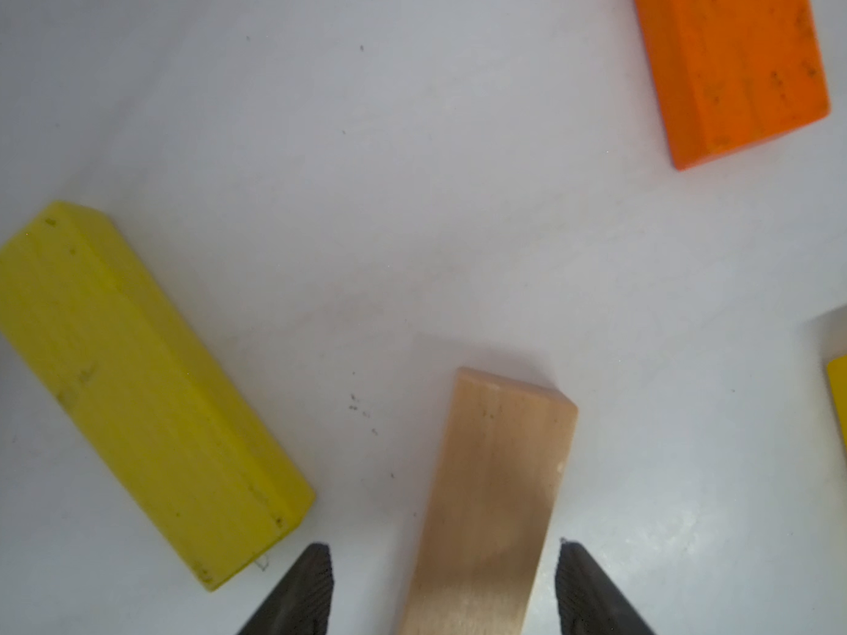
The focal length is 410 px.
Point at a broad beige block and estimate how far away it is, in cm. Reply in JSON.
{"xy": [510, 423], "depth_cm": 9.5}
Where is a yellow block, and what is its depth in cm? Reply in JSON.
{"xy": [66, 290], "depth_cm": 9.2}
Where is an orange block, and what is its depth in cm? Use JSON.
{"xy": [730, 43], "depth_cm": 8.8}
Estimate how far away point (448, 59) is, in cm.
10.1
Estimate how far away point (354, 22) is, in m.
0.100
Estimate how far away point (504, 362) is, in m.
0.108
